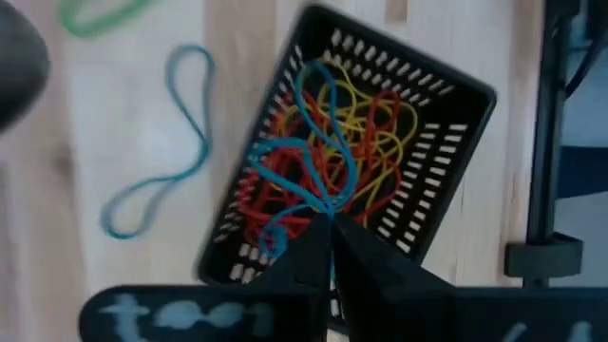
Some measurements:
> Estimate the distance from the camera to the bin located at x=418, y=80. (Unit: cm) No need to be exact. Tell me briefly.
Roughly 17cm.
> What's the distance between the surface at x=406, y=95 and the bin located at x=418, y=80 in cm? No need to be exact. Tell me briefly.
approx 2cm
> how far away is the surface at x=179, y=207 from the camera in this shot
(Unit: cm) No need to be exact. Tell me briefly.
Maybe 21cm.
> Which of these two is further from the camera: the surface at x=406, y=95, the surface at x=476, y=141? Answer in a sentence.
The more distant is the surface at x=406, y=95.
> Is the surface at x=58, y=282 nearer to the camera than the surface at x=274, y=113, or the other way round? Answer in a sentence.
I'd say the surface at x=274, y=113.
